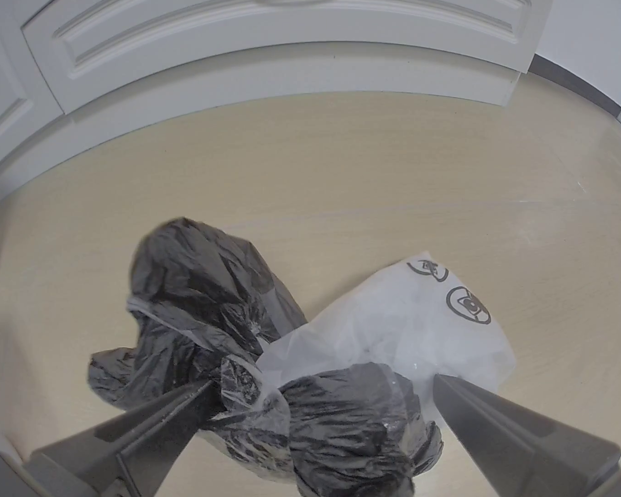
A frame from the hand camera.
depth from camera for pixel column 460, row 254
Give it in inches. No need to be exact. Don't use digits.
Seven inches
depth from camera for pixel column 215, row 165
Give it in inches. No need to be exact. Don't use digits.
Ten inches
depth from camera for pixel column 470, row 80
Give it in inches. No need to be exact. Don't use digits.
Twelve inches
